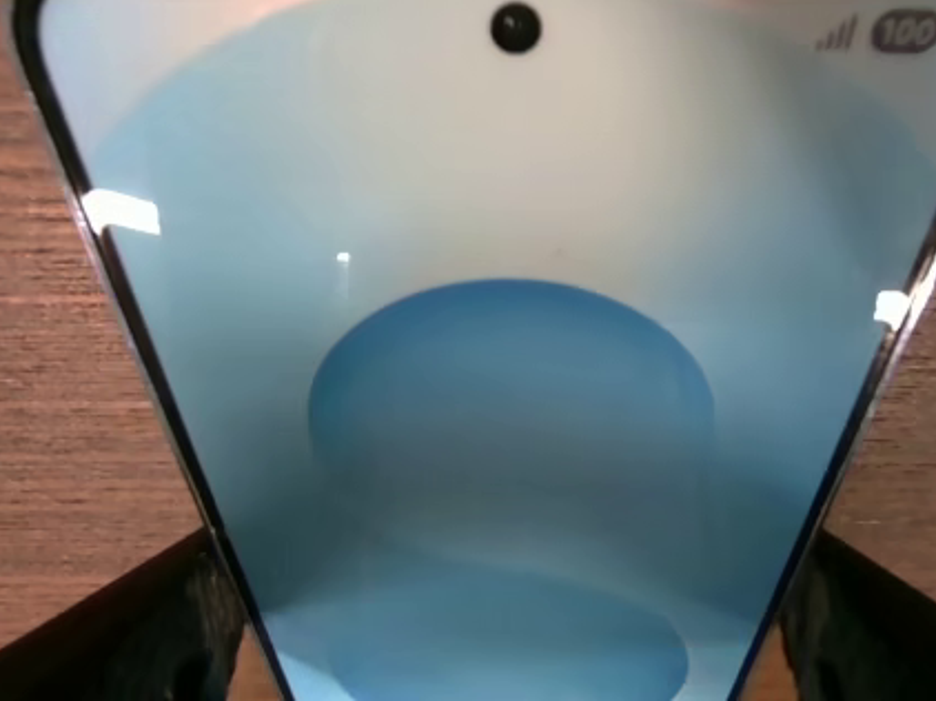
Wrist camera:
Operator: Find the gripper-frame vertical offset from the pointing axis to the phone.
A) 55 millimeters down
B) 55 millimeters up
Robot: B) 55 millimeters up
